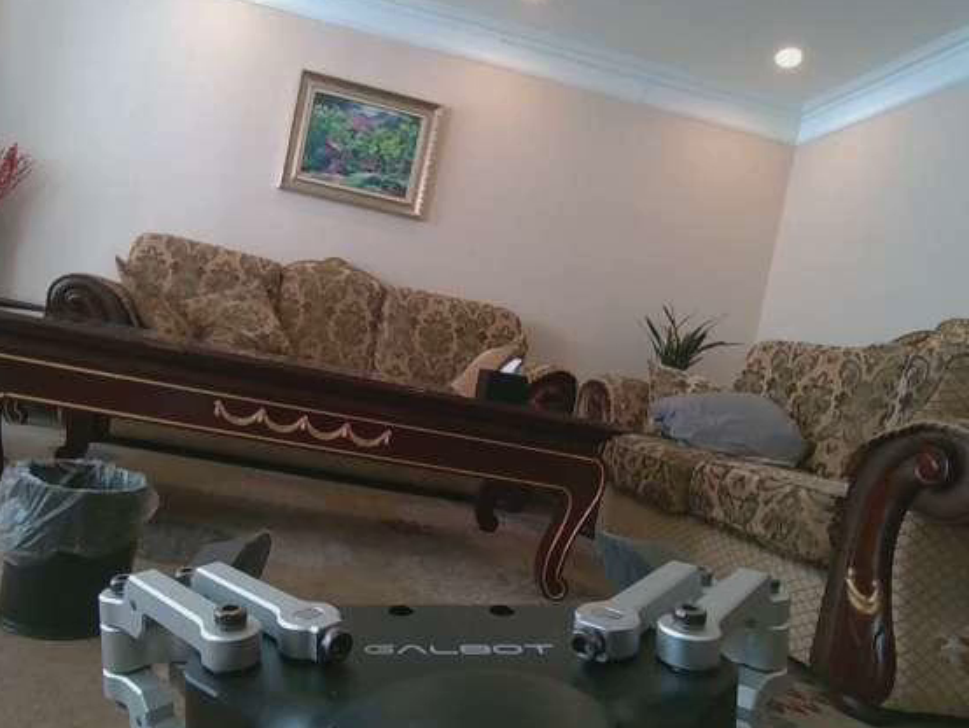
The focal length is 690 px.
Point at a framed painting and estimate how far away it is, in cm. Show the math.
Location: (361, 139)
Edge pixels: (293, 129), (435, 161)
Apparent size = √((435 − 293)² + (161 − 129)²) = 146 px
Real size ≈ 79.0 cm
Distance from the camera = focal length × real size / apparent size = 690 × 79.0 / 146 = 373.4 cm
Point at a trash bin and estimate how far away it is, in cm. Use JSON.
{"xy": [69, 518], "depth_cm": 113.2}
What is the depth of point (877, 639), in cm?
143.4
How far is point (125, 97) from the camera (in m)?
3.582
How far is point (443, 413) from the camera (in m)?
1.799
